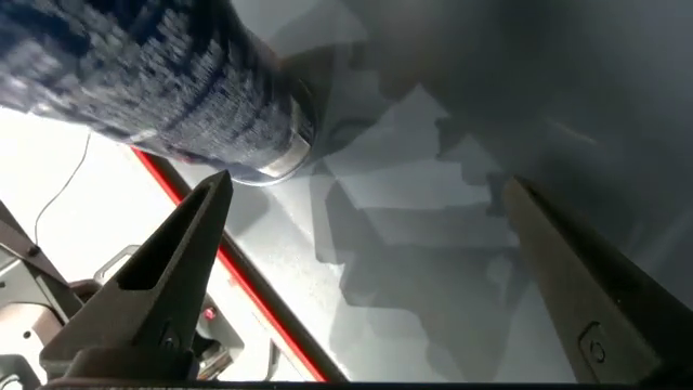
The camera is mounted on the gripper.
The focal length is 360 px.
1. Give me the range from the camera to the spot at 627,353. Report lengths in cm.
6.8
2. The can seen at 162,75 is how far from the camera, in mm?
72
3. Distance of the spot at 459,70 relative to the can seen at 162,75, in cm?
16.4
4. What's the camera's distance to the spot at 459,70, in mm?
195
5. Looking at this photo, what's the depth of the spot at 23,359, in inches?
12.0
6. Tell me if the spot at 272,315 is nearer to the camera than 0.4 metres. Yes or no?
Yes.
